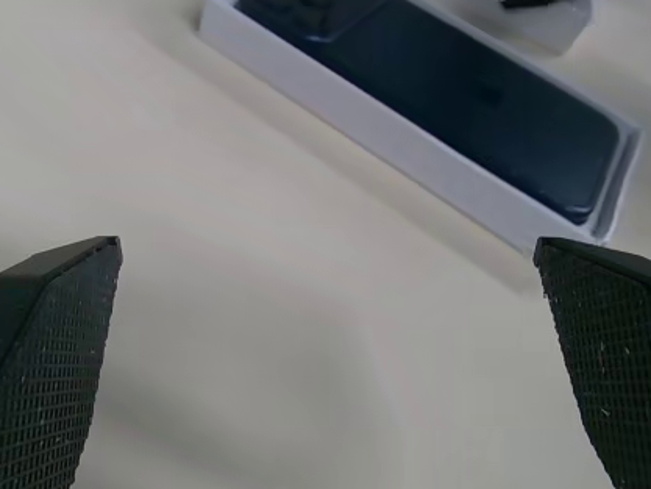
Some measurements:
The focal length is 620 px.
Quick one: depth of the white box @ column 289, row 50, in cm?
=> 22.7
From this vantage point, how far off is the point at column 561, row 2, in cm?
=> 31.9
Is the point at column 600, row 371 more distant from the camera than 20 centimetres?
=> no
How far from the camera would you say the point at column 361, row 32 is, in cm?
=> 24.6
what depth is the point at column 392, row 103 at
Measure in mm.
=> 223
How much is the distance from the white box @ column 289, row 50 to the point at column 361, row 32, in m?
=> 0.036
